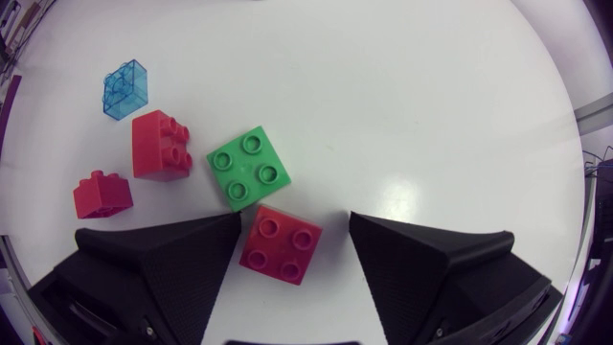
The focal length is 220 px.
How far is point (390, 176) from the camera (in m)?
0.122
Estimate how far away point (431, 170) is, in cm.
12.3
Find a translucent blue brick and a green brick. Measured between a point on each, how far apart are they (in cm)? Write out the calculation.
Translucent blue brick: pixel (124, 99), depth: about 10.6 cm
Green brick: pixel (250, 172), depth: about 10.0 cm
Difference across the image: about 10.2 cm
Depth difference = 10.6 - 10.0 = 0.6 cm
Total distance = sqrt(difference across the image^2 + depth difference^2) = sqrt(10.2^2 + 0.6^2) = 10.2 cm
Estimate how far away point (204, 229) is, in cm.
6.8
